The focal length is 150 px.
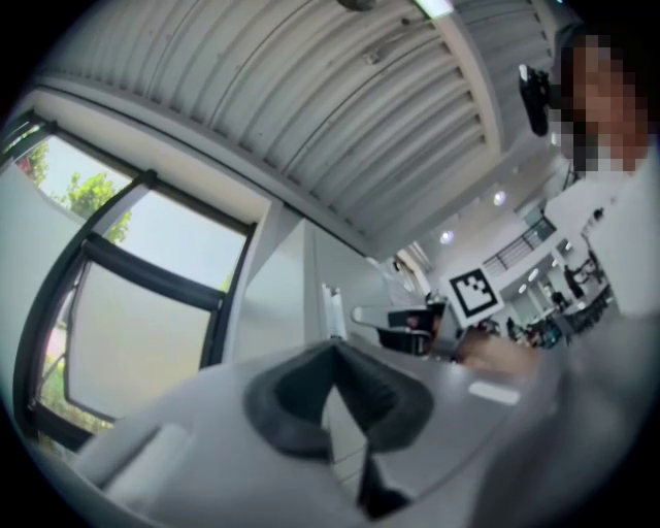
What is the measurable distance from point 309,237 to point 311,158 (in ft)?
3.751

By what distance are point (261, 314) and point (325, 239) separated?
23.6cm

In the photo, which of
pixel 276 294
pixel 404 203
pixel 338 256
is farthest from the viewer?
pixel 404 203

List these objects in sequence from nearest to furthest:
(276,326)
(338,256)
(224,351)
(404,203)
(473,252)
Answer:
(276,326) → (338,256) → (224,351) → (404,203) → (473,252)

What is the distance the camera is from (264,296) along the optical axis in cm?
36.7

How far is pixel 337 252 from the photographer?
1.280ft

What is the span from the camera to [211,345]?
1.884ft

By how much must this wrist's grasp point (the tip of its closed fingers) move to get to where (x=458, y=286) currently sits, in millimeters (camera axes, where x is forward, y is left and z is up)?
(37, -136, 29)

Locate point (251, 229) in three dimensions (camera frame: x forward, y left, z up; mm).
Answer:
(1117, 627, 275)

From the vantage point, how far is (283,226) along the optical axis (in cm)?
104.6

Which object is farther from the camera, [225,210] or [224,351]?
[225,210]

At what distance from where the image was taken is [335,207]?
1528 millimetres

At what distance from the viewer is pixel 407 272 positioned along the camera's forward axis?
5.467 metres

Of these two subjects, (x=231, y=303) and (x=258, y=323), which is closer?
(x=258, y=323)

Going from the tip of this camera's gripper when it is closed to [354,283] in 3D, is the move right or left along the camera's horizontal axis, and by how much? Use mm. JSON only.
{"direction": "right", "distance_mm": 45}

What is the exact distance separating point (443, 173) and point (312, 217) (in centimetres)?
144.1

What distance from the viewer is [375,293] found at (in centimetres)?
41.1

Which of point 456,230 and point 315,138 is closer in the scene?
point 315,138

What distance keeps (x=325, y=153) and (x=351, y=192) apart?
1.444ft

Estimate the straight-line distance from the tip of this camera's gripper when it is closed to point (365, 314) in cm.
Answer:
9.3

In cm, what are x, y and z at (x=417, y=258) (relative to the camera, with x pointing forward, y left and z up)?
(588.0, -350.2, 25.8)

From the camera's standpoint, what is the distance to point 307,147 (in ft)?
3.433

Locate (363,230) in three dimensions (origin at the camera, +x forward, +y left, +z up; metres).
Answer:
(1.789, -0.378, 0.405)

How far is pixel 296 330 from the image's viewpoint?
207 mm

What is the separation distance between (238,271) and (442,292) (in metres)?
0.981

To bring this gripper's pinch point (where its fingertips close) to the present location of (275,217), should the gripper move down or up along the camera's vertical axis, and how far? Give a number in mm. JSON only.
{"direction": "up", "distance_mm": 378}

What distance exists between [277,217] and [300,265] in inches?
34.18
